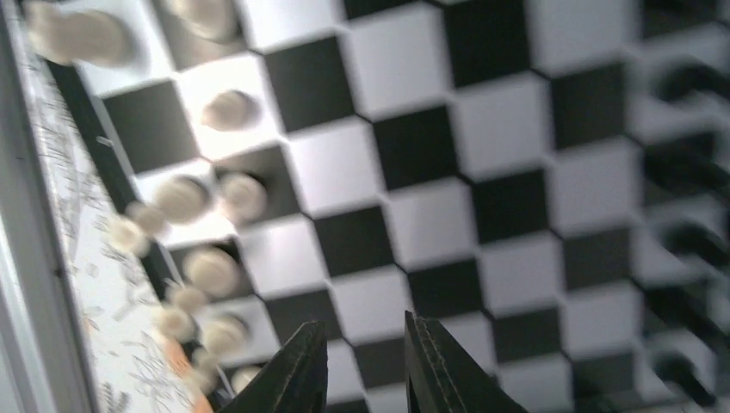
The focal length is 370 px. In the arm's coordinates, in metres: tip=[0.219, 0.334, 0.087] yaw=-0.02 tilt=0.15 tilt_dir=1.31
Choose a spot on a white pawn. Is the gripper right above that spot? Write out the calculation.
White pawn: pixel (226, 111)
Going straight down, the gripper lands at: (370, 249)
Gap right in the picture ≈ -0.046 m
Gap up in the picture ≈ 0.056 m
Picture right, in the arm's axes = (cos(yaw), sin(yaw)) = (cos(-0.02), sin(-0.02)) = (1.000, -0.020)
Picture up, in the arm's axes = (-sin(yaw), cos(yaw)) = (0.020, 1.000)
Move = gap right · picture right + gap up · picture up = -0.046 · (1.000, -0.020) + 0.056 · (0.020, 1.000) = (-0.045, 0.057) m
New position = tip + move = (0.219, 0.334) + (-0.045, 0.057) = (0.174, 0.391) m
Length of the move = √((-0.045)² + 0.057²) = 0.073 m
Lined up (within 0.02 m)? 0.073 ≥ 0.02, so no
